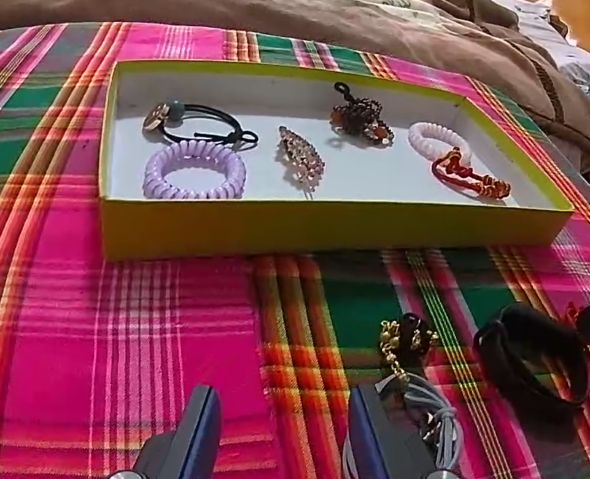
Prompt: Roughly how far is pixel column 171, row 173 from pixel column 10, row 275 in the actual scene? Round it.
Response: 10cm

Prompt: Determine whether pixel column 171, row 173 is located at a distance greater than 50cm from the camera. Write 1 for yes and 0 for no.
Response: 0

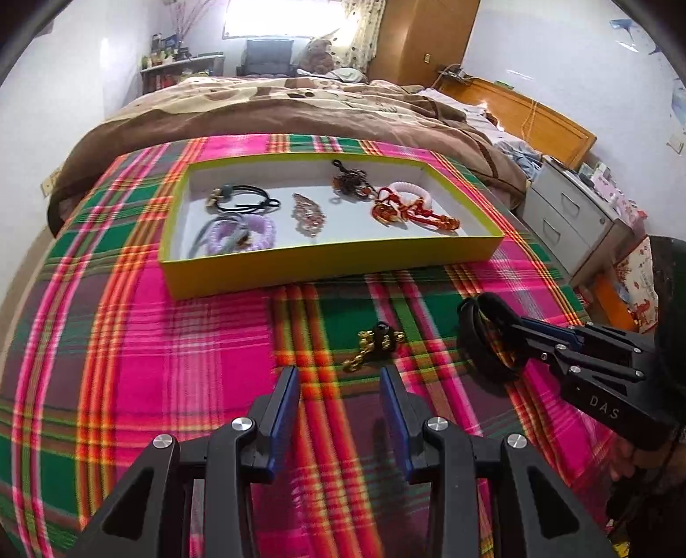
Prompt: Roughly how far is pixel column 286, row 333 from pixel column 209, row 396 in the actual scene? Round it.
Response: 6cm

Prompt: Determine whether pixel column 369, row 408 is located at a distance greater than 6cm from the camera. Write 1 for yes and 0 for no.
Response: 1

